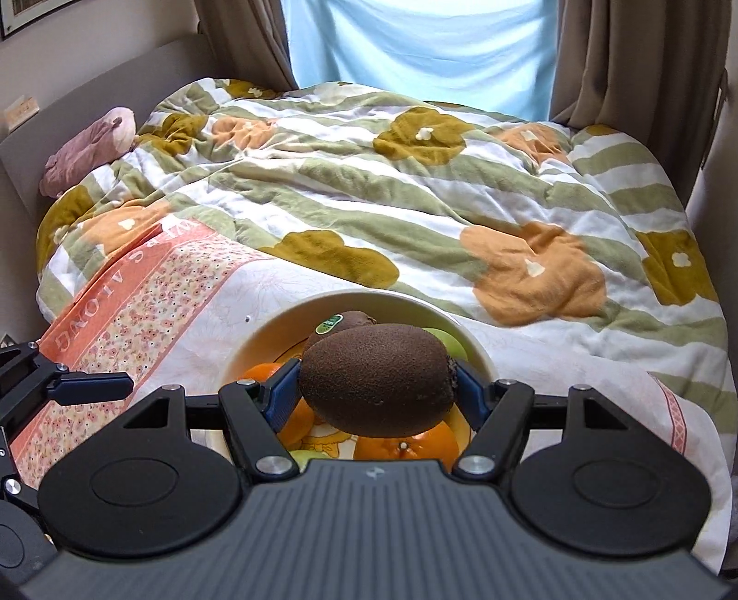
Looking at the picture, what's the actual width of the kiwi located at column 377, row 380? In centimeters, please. 5.6 centimeters
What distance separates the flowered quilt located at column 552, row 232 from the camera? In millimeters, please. 595 millimeters
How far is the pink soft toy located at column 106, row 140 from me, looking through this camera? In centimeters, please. 76.7 centimeters
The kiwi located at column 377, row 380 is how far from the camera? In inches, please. 4.3 inches
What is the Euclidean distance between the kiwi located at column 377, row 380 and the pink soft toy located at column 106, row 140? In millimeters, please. 1170 millimeters
